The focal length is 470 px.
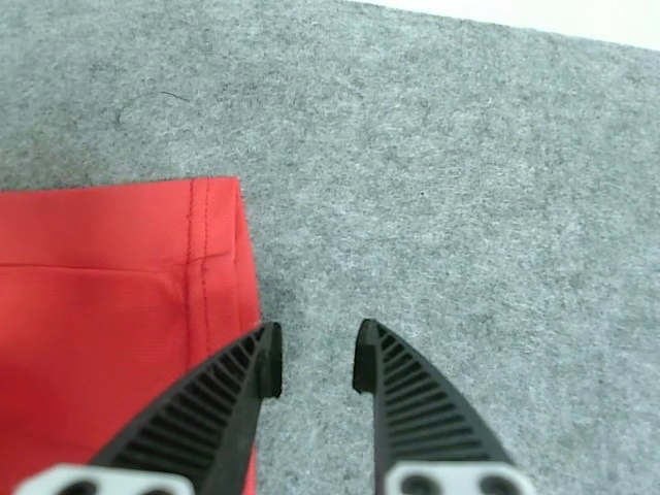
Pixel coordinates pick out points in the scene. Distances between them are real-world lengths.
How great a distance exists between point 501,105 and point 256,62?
4.67 inches

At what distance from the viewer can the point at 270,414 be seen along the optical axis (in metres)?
0.162

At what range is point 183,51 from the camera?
8.69 inches

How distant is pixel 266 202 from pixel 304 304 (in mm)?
46

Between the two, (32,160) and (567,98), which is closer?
(32,160)

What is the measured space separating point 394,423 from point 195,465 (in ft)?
0.120

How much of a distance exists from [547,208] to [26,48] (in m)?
0.246

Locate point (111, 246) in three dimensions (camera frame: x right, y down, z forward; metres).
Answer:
(-0.073, 0.002, 0.162)

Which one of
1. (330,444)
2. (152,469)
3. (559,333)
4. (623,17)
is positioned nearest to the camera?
(152,469)

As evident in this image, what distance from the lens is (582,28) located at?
246 millimetres

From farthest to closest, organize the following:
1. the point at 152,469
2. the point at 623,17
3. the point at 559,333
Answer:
the point at 623,17, the point at 559,333, the point at 152,469

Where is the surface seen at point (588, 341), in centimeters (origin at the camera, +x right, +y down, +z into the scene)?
(10.3, 3.9, 18.3)

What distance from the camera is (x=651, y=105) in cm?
23.5

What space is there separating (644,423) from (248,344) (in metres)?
0.153

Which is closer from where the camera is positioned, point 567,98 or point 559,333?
point 559,333

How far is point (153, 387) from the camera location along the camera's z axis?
0.475ft

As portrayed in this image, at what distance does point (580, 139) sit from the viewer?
0.222 m

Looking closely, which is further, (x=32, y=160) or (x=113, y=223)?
(x=32, y=160)

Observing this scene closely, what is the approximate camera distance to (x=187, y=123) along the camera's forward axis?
0.206m

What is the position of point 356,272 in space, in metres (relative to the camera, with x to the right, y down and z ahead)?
(0.013, 0.013, 0.186)

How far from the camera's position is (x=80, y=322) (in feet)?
0.498

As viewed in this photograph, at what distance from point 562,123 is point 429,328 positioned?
12.4 centimetres

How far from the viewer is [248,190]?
195mm
